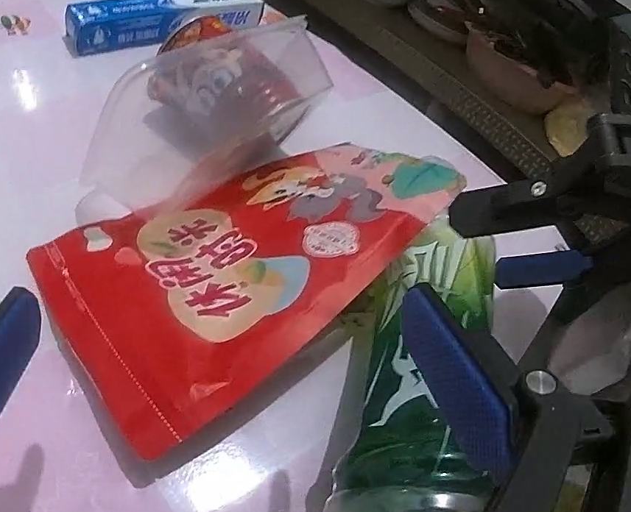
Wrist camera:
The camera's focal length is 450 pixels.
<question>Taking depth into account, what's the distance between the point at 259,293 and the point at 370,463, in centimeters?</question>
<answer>~8.6cm.</answer>
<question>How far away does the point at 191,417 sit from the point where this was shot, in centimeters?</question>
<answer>~15.6cm.</answer>
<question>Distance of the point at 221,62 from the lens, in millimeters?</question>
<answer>~190mm.</answer>
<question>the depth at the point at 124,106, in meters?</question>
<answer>~0.165m.</answer>
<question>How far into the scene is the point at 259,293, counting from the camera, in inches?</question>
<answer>~7.6in.</answer>
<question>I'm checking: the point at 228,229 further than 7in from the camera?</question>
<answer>Yep.</answer>
